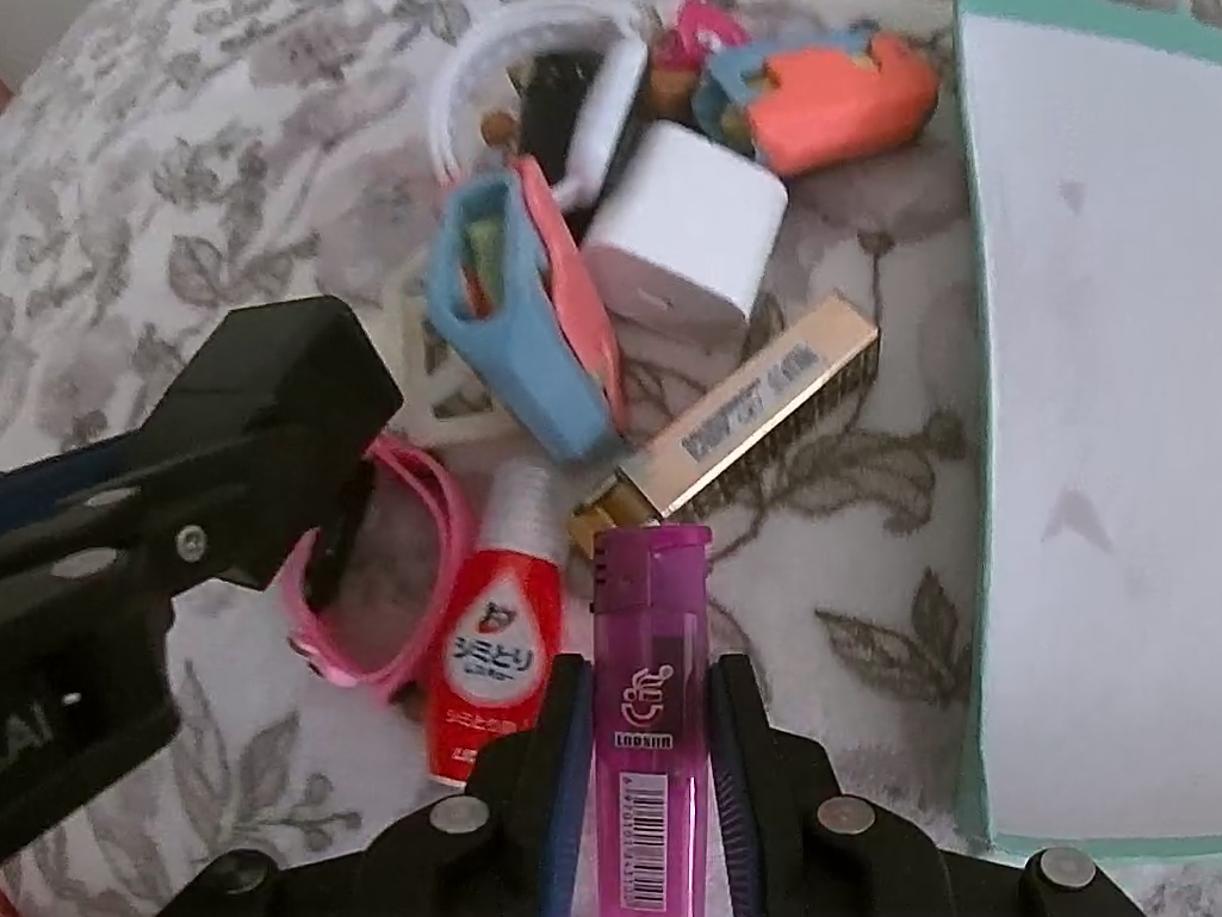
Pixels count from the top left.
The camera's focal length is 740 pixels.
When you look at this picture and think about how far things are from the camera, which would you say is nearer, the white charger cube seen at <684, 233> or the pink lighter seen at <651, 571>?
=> The pink lighter.
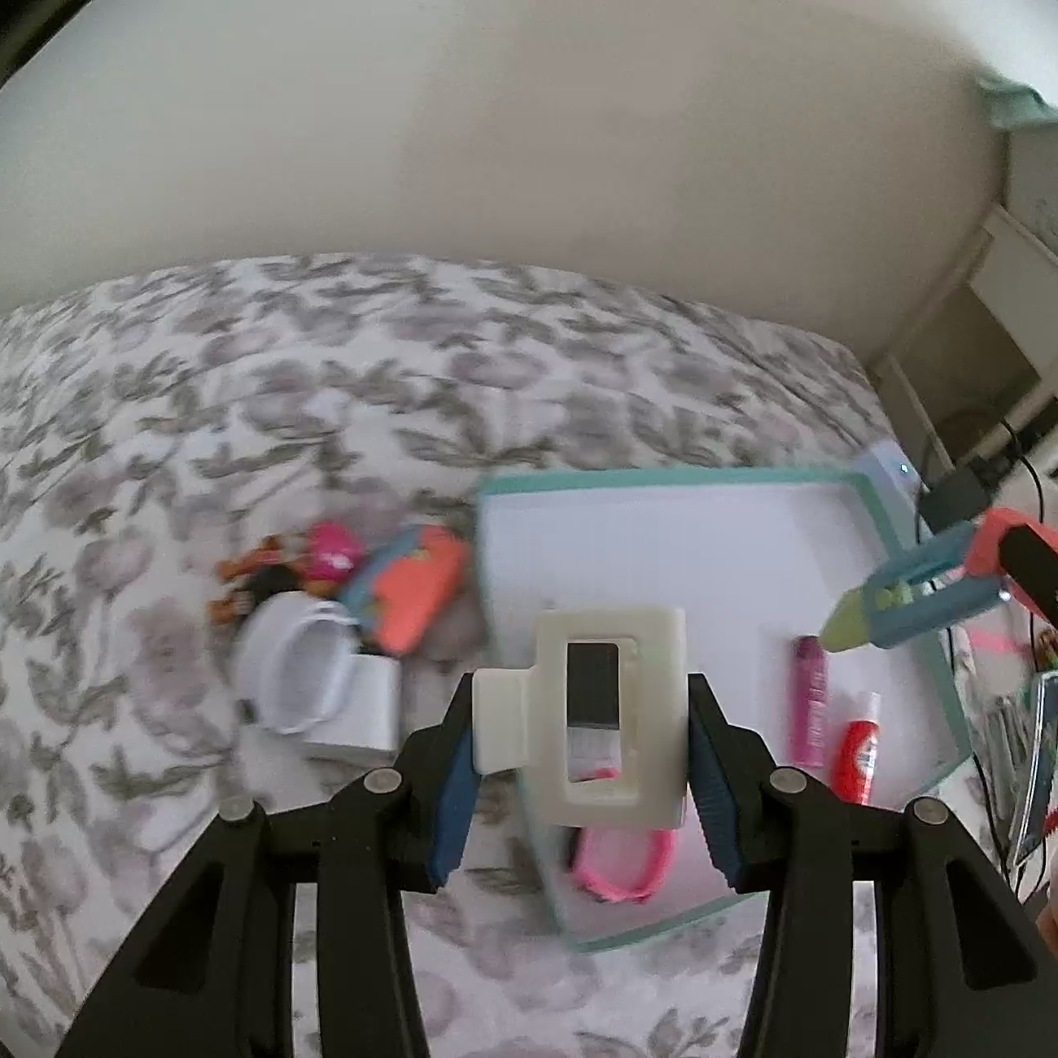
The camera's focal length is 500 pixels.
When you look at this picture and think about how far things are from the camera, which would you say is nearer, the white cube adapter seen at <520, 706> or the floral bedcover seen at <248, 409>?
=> The white cube adapter.
